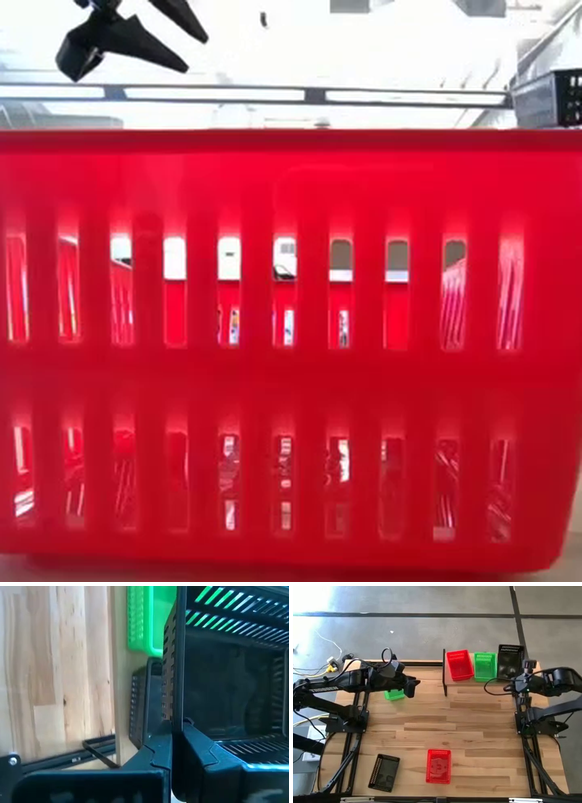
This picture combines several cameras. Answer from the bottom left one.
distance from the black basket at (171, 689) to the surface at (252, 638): 5.5 in
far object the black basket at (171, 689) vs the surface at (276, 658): the surface at (276, 658)
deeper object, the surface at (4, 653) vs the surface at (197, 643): the surface at (4, 653)
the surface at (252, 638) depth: 7.4 in
